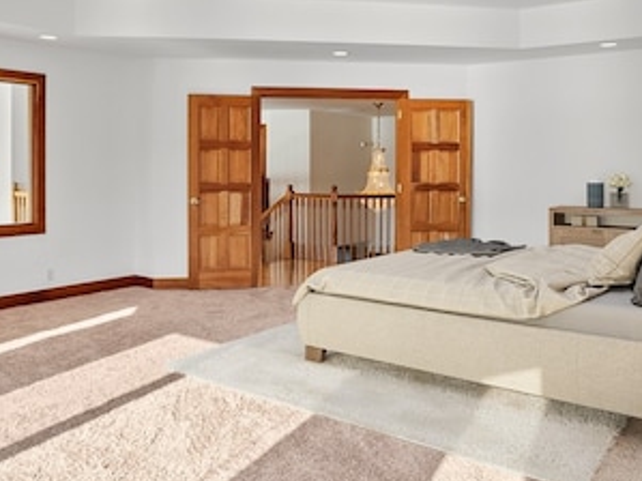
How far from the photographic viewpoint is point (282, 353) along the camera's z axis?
14.2ft

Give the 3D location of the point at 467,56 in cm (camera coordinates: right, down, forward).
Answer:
(146, -185, 634)

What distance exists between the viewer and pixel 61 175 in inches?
242

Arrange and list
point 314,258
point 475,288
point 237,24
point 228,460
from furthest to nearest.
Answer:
point 314,258, point 237,24, point 475,288, point 228,460

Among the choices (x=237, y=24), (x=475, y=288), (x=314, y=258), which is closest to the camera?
(x=475, y=288)

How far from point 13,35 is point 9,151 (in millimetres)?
1488

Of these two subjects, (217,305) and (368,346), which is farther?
(217,305)

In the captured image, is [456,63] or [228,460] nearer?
[228,460]

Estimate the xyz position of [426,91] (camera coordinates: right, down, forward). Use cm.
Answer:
(112, -161, 682)

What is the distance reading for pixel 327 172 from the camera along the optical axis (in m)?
12.5

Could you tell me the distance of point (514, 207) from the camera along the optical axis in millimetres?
6859

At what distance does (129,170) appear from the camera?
673 cm

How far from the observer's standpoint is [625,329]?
3112mm

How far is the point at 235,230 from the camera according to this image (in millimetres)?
6805

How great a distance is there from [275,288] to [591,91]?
12.2ft

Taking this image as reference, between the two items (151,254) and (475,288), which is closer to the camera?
(475,288)

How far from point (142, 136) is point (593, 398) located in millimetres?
5113

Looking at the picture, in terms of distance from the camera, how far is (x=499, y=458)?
2874 mm

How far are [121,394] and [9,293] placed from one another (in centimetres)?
283

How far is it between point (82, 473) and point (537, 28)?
5188 mm

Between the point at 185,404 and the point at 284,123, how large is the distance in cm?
925

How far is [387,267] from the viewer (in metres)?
4.11

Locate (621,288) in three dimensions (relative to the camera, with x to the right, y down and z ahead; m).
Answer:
(1.58, 0.24, 3.51)
